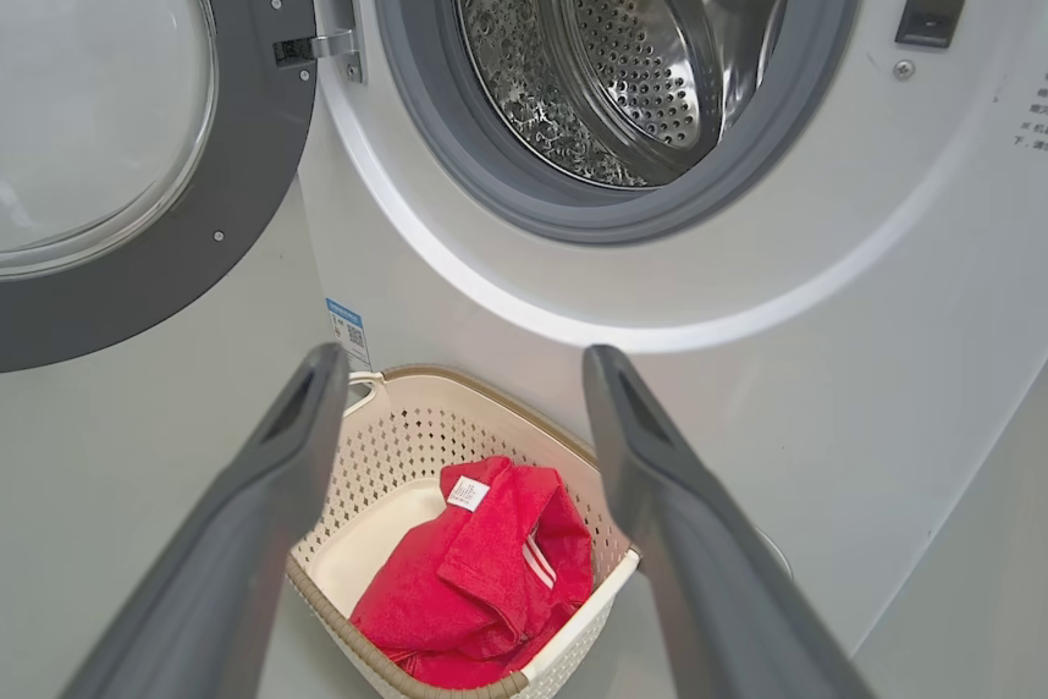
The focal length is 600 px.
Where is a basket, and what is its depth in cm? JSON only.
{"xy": [434, 419], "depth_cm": 57.5}
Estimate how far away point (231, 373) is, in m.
0.812
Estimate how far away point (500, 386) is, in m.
0.530
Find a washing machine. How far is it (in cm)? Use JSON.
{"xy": [623, 114], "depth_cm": 73.8}
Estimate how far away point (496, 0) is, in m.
0.659
